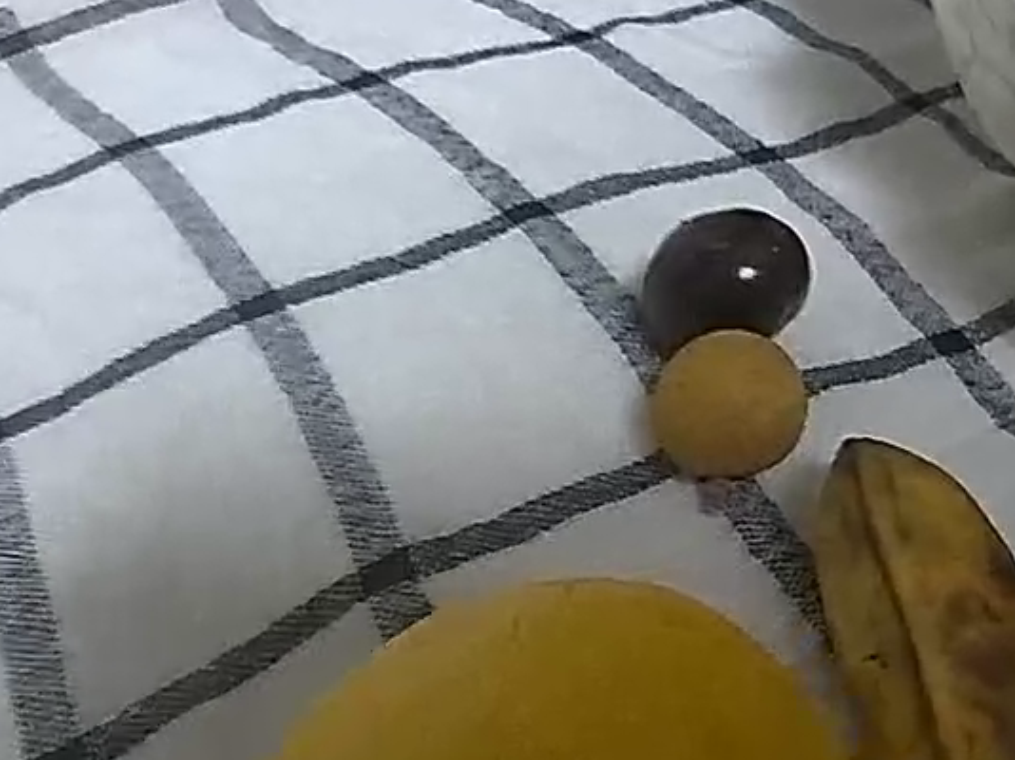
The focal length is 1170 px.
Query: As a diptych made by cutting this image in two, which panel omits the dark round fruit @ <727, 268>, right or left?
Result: Left.
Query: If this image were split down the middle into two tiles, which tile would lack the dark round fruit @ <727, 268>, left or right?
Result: Left.
